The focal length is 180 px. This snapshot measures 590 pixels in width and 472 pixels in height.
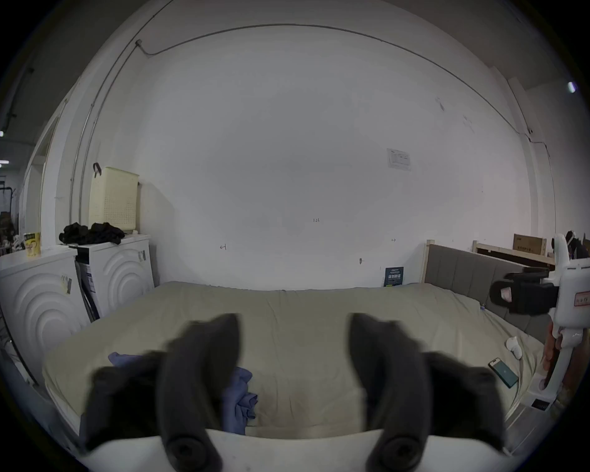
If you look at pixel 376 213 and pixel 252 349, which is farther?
pixel 376 213

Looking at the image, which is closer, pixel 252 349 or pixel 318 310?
pixel 252 349

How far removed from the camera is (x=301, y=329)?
0.679 meters

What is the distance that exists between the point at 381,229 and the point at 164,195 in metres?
1.681

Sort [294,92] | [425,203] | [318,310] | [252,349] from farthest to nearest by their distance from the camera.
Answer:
[425,203]
[294,92]
[318,310]
[252,349]

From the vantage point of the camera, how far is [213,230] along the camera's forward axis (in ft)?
3.817

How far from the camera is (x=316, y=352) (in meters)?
0.533

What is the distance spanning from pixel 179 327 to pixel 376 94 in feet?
6.810

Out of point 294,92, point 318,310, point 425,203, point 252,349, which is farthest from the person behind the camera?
point 425,203

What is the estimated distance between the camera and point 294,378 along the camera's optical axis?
1.343 feet

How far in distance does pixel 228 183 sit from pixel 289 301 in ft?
2.865

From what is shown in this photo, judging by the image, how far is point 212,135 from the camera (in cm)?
109.8

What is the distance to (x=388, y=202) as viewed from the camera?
119.1cm

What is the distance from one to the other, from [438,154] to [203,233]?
2118 mm

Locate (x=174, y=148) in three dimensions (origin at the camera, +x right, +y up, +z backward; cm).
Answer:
(-96.8, 70.8, -109.1)

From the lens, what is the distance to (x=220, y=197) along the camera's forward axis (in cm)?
114.6

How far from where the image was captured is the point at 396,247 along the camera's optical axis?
1.223 meters

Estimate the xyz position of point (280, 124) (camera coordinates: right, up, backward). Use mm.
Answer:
(-100, 803, -1111)

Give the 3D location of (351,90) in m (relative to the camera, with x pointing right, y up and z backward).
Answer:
(0.467, 1.205, -1.095)

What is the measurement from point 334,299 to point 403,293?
0.479 m

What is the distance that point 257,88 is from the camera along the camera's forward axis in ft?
3.511

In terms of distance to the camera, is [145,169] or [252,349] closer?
[252,349]

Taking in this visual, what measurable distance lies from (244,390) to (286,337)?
1.008 feet
